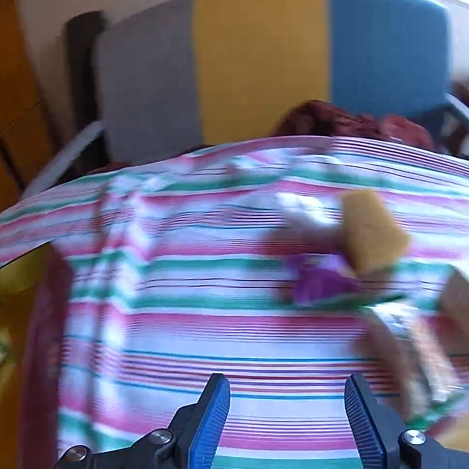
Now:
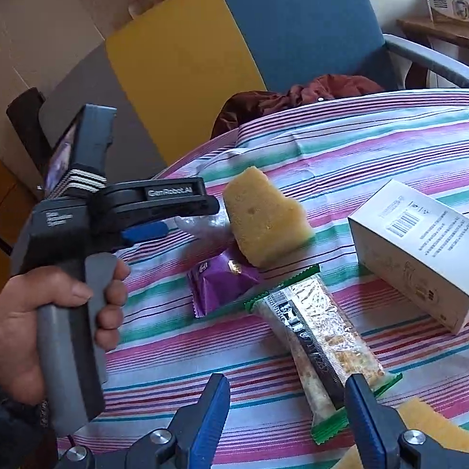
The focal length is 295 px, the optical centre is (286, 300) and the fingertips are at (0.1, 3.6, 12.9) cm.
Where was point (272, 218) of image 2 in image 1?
[385, 239]
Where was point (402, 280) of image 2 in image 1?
out of view
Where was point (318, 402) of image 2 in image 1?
[416, 401]
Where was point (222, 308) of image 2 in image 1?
[321, 303]
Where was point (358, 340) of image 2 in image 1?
[445, 359]
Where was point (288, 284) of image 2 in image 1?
[389, 299]
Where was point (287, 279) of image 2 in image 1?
[386, 295]
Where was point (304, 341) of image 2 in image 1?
[407, 350]
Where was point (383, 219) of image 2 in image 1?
out of view
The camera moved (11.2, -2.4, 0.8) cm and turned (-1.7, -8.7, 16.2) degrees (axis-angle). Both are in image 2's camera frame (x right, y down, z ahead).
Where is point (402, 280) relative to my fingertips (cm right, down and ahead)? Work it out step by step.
Match in image 1: out of view, so can't triangulate
Estimated depth ≈ 18.3 cm
Right of the camera ≈ 7.6 cm
Down from the camera ≈ -1.3 cm
From the fingertips = (right, down, depth) − fingertips = (7.6, -1.3, 18.3) − (0.1, 3.6, 12.9) = (7.5, -4.9, 5.4) cm
Is that point where the fingertips would close? no
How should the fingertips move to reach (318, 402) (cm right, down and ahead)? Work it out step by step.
Match in image 1: (416, 401)
Lens distortion: too large to triangulate
Estimated depth ≈ 15.5 cm
Right of the camera ≈ 1.8 cm
Down from the camera ≈ 5.6 cm
From the fingertips = (right, down, depth) − fingertips = (1.8, 5.6, 15.5) − (0.1, 3.6, 12.9) = (1.7, 2.0, 2.6) cm
Is that point where the fingertips would close? no
